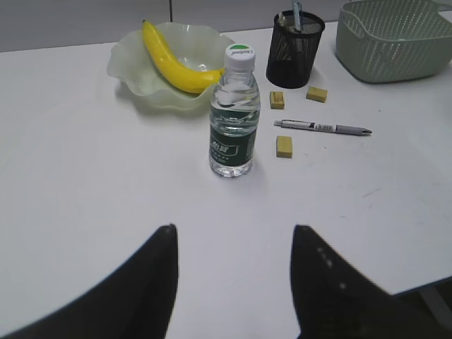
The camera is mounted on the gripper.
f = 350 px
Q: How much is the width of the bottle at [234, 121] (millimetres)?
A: 56 mm
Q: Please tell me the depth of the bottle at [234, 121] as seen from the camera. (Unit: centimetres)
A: 38.5 cm
